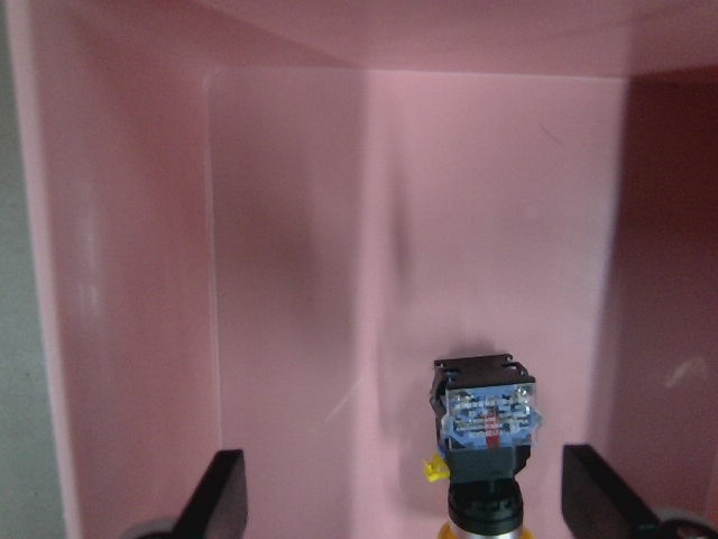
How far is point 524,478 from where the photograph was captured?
22.5 centimetres

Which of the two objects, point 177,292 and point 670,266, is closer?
point 177,292

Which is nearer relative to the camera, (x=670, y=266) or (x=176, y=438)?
(x=176, y=438)

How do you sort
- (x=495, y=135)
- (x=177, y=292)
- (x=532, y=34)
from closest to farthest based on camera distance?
(x=532, y=34)
(x=177, y=292)
(x=495, y=135)

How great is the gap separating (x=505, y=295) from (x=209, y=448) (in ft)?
0.430

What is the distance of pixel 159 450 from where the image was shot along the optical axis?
0.162m

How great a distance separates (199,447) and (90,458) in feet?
0.250

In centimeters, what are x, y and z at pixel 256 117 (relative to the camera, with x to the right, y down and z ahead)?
(-3.7, -5.5, 18.6)

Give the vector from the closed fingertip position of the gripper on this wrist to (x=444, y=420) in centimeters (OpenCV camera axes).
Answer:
(1.8, -0.4, 2.7)

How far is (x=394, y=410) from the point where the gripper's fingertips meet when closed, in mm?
54

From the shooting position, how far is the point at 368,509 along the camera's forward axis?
0.737 ft

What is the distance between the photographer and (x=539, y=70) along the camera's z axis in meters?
0.181

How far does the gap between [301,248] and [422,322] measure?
0.184 ft

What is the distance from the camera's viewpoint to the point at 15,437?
213 millimetres

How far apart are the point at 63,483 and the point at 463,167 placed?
156mm

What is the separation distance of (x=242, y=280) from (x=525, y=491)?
0.496 feet

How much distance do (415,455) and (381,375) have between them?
39 mm

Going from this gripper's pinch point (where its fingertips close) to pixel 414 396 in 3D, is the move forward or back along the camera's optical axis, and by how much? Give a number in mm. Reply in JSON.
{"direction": "forward", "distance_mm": 53}

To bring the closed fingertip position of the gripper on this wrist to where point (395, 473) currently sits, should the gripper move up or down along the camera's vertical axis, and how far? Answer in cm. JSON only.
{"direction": "down", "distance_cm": 2.8}

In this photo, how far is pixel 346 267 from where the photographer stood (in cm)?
20.0

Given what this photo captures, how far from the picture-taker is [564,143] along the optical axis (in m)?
0.193

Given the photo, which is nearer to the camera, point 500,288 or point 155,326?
point 155,326

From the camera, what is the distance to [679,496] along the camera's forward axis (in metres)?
0.230

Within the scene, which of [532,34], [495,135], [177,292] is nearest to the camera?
[532,34]

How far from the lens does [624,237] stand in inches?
7.95

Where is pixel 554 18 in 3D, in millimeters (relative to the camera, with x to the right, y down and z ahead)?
(49, -64, 131)

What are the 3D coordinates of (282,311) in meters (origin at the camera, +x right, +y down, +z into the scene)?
(-0.030, 0.016, 0.203)
